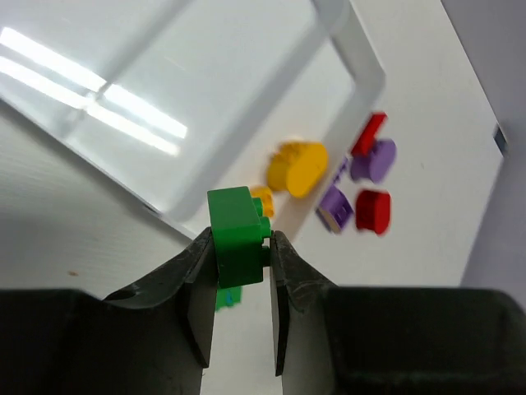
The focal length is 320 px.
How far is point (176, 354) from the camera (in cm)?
7.1
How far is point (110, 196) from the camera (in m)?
0.25
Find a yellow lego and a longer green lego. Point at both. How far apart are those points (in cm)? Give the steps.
Yellow lego: at (298, 166), depth ≈ 31.9 cm
Longer green lego: at (240, 225), depth ≈ 12.6 cm
Gap across the image ≈ 6.4 cm
Depth gap = 31.9 - 12.6 = 19.3 cm
Total distance = sqrt(gap across the image^2 + depth gap^2) = sqrt(6.4^2 + 19.3^2) = 20.3 cm
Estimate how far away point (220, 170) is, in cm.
30.1
